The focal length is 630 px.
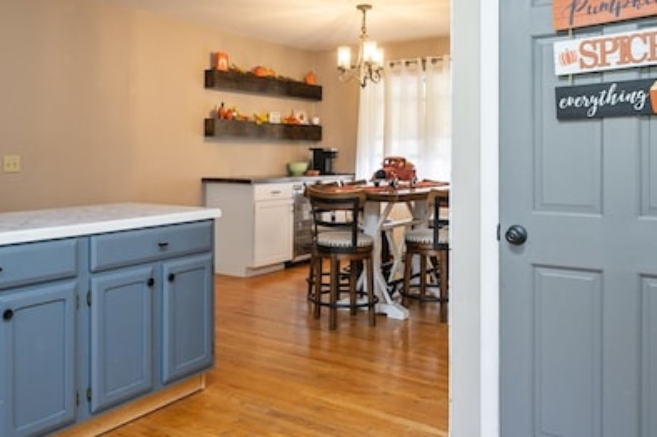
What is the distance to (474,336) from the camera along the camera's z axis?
2326 millimetres

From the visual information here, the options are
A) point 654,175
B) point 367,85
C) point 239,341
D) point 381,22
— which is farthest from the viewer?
point 367,85

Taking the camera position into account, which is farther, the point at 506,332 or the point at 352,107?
the point at 352,107

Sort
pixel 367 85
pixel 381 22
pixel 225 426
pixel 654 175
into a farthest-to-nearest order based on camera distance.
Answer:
pixel 367 85 → pixel 381 22 → pixel 225 426 → pixel 654 175

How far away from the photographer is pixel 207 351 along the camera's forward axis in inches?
122

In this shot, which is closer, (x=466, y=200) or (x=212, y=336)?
(x=466, y=200)

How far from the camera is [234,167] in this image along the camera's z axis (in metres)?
6.67

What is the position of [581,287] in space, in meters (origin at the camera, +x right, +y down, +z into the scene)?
(0.83, 0.22, 2.12)

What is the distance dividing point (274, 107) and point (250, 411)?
4732mm

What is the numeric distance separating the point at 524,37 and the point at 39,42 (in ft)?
12.9

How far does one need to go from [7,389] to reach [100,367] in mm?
391

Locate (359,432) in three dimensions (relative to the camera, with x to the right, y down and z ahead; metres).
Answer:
(0.13, 0.91, 2.75)

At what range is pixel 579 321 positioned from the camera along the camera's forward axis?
213 cm

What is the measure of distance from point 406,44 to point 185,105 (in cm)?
260

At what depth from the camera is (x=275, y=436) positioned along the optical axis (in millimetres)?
2695

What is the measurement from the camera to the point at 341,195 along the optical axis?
4192mm

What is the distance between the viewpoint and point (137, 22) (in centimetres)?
543

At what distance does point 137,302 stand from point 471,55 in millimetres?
1698

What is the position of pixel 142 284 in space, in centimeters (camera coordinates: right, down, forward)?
(-81, 28, 271)

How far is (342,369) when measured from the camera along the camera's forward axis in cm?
352

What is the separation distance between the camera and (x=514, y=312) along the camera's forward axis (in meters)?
2.23

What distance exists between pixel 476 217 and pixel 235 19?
4.20 meters

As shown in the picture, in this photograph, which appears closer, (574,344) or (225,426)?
(574,344)
